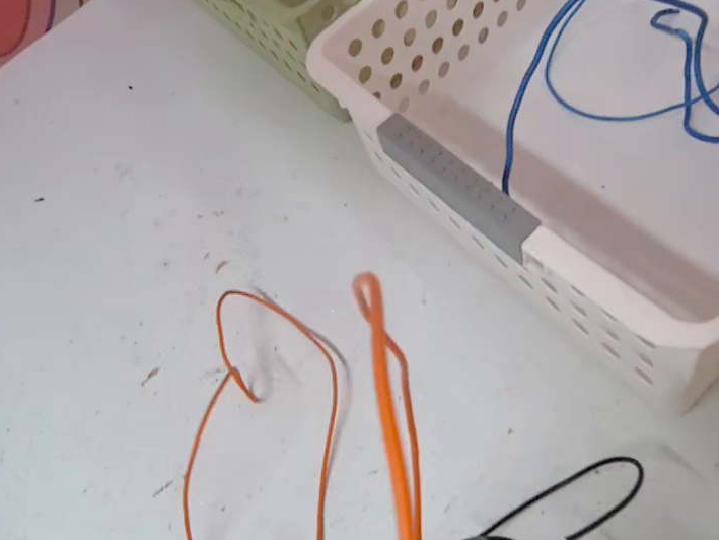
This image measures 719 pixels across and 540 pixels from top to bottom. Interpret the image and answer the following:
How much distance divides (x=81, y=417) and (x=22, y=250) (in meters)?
0.13

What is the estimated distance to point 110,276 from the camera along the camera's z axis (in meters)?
0.39

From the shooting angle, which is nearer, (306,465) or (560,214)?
(306,465)

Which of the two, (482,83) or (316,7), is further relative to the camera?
(482,83)

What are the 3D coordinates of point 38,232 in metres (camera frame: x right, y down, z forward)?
(-0.196, -0.022, 0.427)

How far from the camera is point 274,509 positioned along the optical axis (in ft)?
0.96

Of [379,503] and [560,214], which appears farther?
[560,214]

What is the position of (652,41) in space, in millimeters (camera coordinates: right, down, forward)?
(157, -115, 355)

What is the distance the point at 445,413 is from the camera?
290 millimetres

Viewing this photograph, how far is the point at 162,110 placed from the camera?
0.45 metres

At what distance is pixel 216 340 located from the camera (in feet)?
1.13

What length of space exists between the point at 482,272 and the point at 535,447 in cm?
8.2

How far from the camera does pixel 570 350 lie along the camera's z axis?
0.945ft

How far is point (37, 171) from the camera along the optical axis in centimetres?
45.8

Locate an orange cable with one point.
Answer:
(408,444)

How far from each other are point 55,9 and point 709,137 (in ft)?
1.78

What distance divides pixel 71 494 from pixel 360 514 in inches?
5.54

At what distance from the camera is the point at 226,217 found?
1.269 ft
